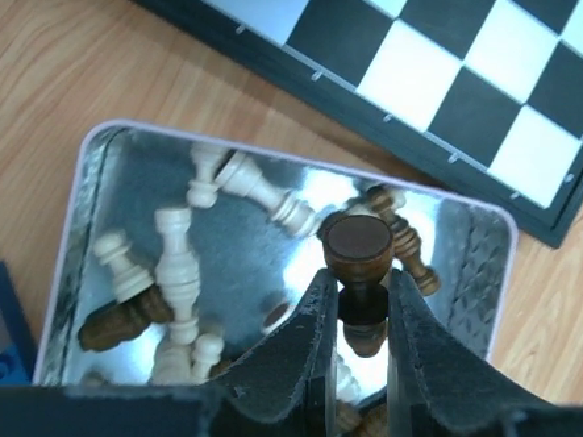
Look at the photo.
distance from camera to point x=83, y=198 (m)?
~0.224 m
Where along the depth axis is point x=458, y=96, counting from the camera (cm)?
~24.7 cm
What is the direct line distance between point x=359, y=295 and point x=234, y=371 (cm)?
~5.1 cm
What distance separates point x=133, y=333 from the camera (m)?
~0.247 m
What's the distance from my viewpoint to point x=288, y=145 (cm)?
~26.4 cm
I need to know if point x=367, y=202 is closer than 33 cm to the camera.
yep
